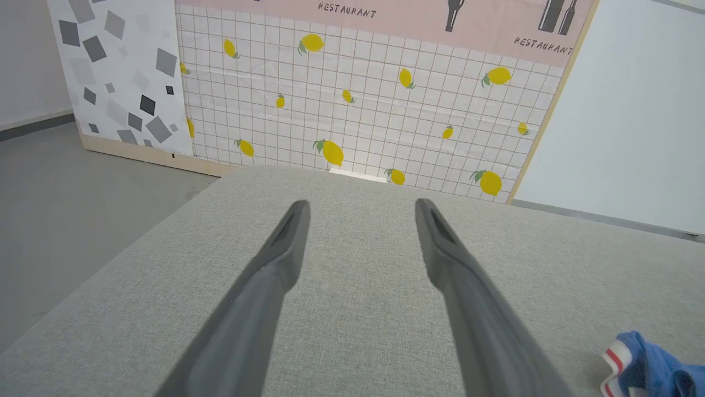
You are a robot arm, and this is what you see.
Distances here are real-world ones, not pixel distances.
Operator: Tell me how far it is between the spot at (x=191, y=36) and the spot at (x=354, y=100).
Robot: approximately 59.3 cm
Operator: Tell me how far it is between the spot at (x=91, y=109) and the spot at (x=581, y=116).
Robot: approximately 199.4 cm
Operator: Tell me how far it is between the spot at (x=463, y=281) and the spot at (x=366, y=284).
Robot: approximately 21.0 cm
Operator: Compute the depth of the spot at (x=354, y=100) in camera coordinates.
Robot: approximately 91.6 cm
